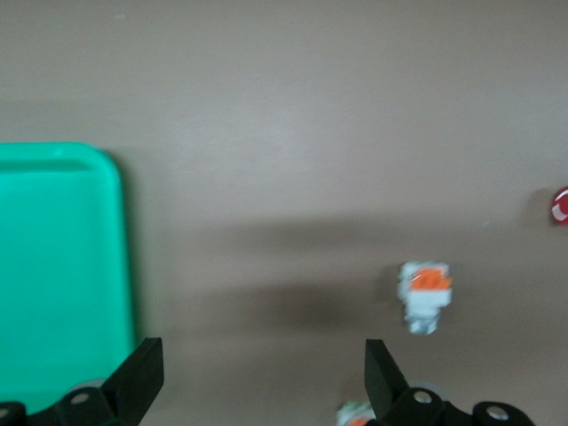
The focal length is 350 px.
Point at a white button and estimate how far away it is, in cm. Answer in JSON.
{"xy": [424, 295], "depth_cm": 30.9}
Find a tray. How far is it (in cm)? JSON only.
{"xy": [53, 266], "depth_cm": 33.2}
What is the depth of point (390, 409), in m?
0.109
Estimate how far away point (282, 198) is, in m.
0.325
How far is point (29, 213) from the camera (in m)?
0.327
